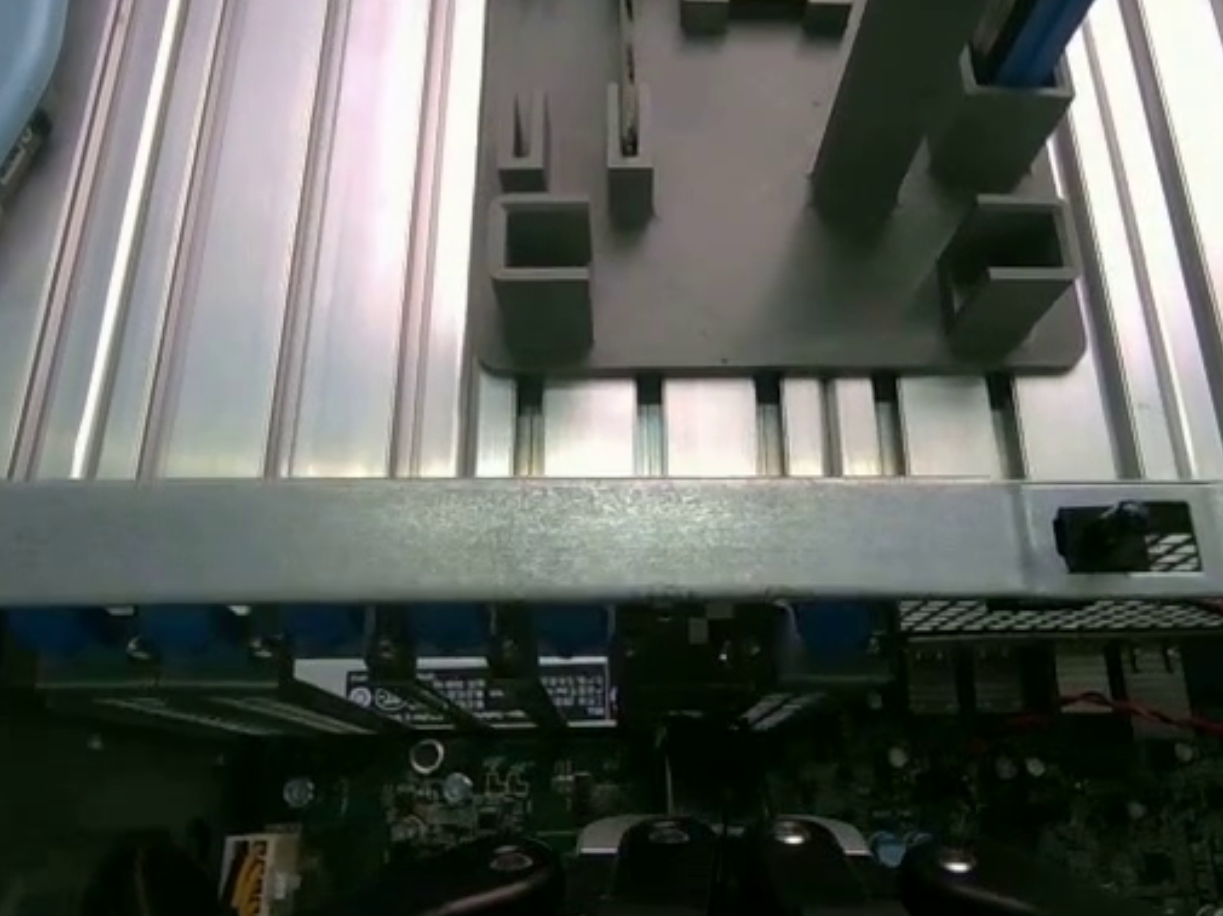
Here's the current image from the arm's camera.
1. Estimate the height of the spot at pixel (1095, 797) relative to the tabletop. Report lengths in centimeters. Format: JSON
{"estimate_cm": 2.2}
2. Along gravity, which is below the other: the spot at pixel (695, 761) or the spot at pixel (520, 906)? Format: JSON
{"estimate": "spot at pixel (695, 761)"}
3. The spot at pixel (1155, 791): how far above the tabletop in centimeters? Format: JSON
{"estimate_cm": 2.1}
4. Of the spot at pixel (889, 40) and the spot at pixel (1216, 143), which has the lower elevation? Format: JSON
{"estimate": "spot at pixel (1216, 143)"}
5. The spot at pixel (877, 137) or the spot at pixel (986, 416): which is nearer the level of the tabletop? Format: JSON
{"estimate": "spot at pixel (986, 416)"}
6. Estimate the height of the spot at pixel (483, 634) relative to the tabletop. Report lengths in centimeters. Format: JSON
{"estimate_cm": 13.7}
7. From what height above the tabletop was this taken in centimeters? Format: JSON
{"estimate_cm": 29.1}
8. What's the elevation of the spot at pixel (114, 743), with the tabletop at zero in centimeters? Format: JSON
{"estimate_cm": 8.5}
